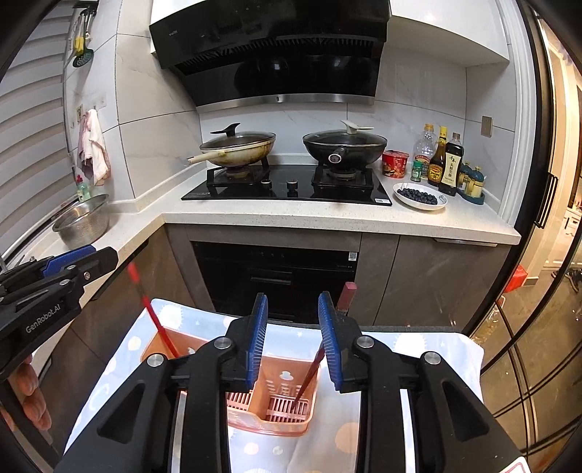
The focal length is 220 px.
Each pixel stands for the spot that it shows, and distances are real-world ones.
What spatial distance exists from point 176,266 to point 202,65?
88.9 cm

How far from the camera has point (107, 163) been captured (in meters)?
0.605

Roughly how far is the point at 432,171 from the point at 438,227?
424 millimetres

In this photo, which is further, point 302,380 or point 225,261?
point 225,261

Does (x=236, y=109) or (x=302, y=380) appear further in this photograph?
(x=236, y=109)

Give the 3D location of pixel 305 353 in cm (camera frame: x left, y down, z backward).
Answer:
(-2.0, 17.2, -32.9)

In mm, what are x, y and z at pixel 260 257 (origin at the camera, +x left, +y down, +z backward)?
(109, 45, -761)

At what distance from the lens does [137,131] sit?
0.638 metres

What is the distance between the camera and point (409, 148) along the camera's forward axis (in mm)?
967

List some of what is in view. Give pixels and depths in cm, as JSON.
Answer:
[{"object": "dark red chopstick", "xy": [309, 374], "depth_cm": 19.7}]

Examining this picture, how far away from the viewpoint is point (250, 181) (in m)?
0.857

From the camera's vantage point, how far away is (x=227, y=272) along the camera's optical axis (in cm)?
83.4

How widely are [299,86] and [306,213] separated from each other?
64.6 centimetres

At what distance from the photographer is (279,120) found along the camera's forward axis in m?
1.008

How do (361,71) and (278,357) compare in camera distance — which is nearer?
(278,357)

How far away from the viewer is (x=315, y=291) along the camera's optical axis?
0.810 meters

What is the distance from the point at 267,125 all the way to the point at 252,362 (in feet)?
3.816

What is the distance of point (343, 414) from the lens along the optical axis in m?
0.251
